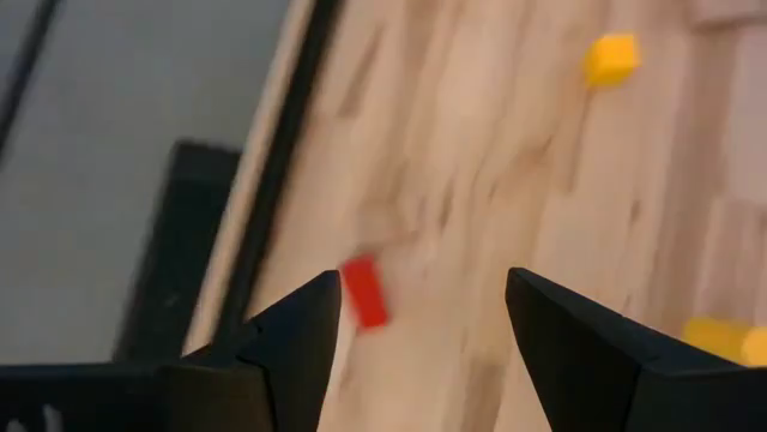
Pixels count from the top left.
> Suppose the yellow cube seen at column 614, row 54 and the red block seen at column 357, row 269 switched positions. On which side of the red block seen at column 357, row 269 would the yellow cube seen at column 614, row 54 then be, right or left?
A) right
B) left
B)
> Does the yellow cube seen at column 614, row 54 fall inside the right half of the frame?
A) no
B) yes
B)
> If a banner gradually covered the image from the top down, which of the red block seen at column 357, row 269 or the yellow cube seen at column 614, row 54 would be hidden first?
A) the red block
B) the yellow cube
B)
